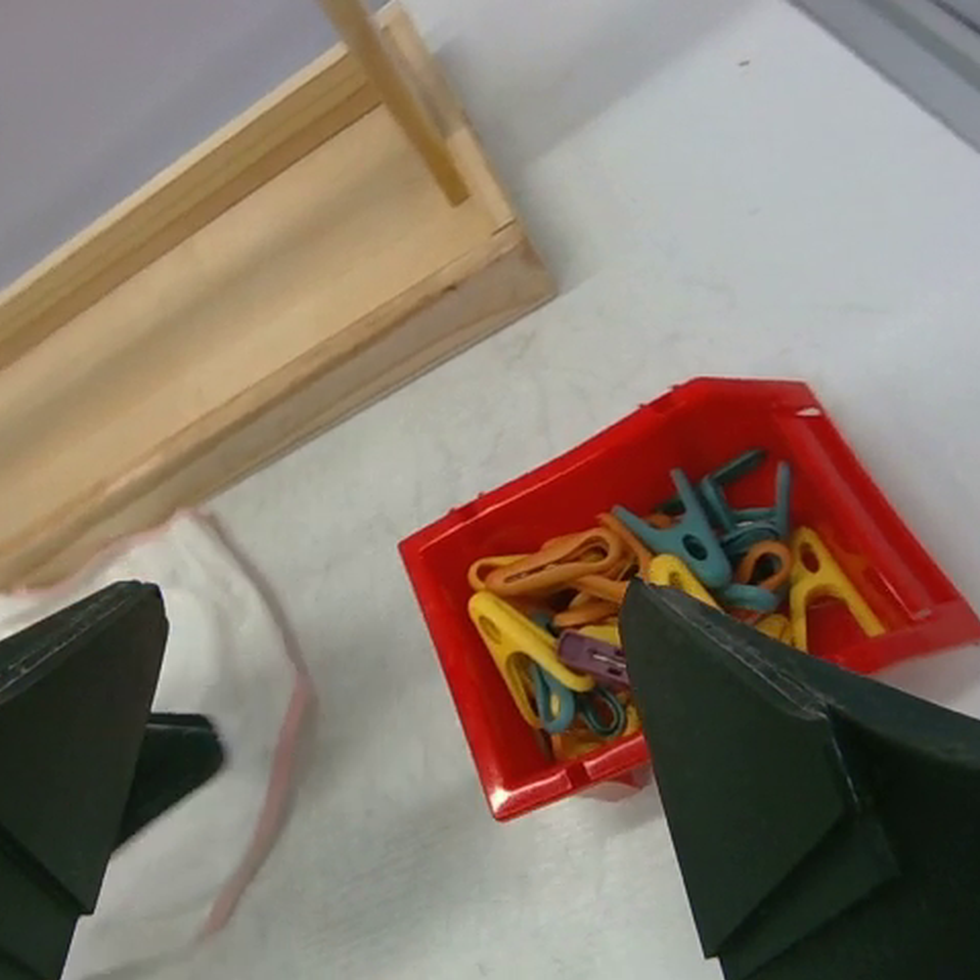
Input: If the cloth at (x=230, y=670) were picked up and set down at the blue clip at (x=690, y=541), which way would it have moved across the image: left or right?
Output: right
Input: If the robot's other arm moved the red box at (x=704, y=420) into line with this gripper, toward which side of the image would it move it?
Output: left
Input: On screen, must the red box at (x=704, y=420) move down or up to reach the cloth at (x=230, y=670)?
Output: down
Input: Would the fingertips go beyond being level with the red box at (x=704, y=420) if the gripper moved 200 millimeters the way it points?
Output: yes
